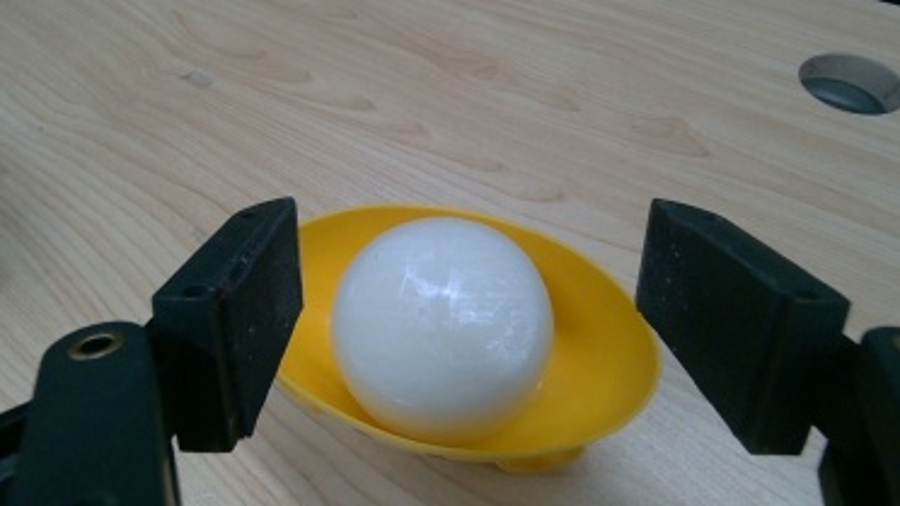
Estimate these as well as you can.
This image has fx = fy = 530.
Q: Which way should the yellow bowl at <601, 376> be pushed to move it toward the middle of the photo, left or right? Return JSON.
A: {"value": "left"}
Q: Going by the picture, should the yellow bowl at <601, 376> be shifted left or right to make it more off-centre? Return JSON.
A: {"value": "right"}
